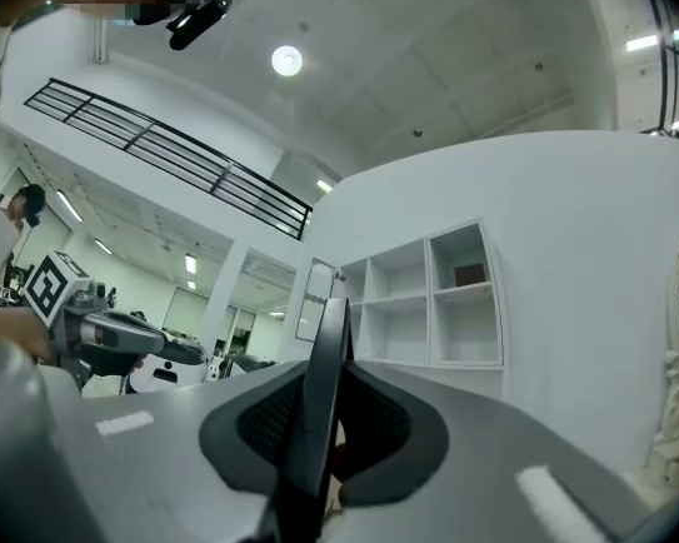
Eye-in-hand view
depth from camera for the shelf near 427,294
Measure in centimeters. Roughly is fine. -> 87 centimeters
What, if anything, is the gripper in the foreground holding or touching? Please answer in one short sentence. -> No object can be clearly seen in the grasp of the gripper.
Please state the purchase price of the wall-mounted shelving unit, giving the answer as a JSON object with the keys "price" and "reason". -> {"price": null, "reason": "The purchase price cannot be determined from the photo."}
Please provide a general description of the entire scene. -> The photo is a wide-angle, tilted view of a bright interior with white walls, a high ceiling and a black railing on an upper level. A white shelving unit with open compartments is set against the wall, and dark gripper parts occupy the foreground. On the left, a person wearing dark headwear is partly visible near a grey device bearing a black-and-white square marker.
